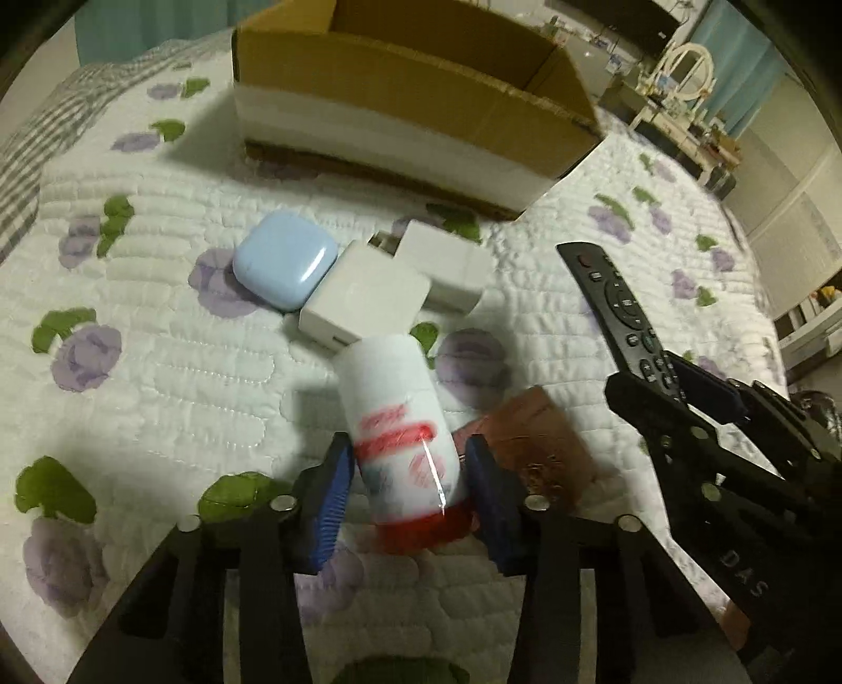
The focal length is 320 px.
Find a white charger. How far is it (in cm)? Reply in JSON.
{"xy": [369, 295], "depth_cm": 14.9}
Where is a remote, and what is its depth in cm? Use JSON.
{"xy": [624, 324], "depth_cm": 11.9}
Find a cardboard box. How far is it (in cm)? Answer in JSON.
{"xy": [445, 96], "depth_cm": 12.1}
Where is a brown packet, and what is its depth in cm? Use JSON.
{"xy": [530, 438], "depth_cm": 15.3}
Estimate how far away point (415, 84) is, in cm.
11.7
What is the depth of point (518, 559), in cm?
6.3
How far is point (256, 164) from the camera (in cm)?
17.9
